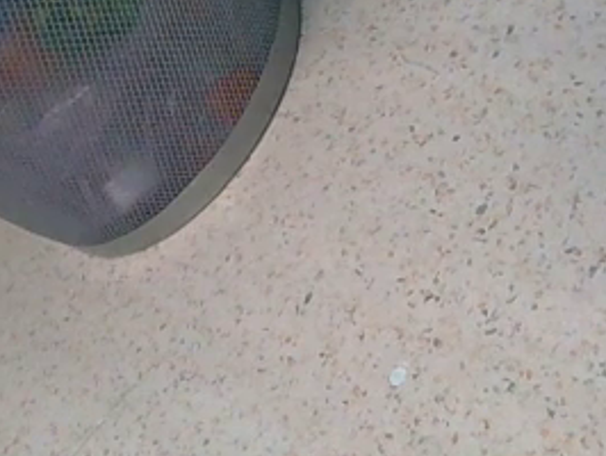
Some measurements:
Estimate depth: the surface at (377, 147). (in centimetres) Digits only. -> 40.7
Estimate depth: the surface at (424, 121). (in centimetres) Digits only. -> 39.5
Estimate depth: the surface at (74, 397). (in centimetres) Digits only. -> 47.5
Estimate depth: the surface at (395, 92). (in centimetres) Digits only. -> 41.6
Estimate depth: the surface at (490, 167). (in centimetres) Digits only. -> 36.0
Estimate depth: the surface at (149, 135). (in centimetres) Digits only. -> 44.2
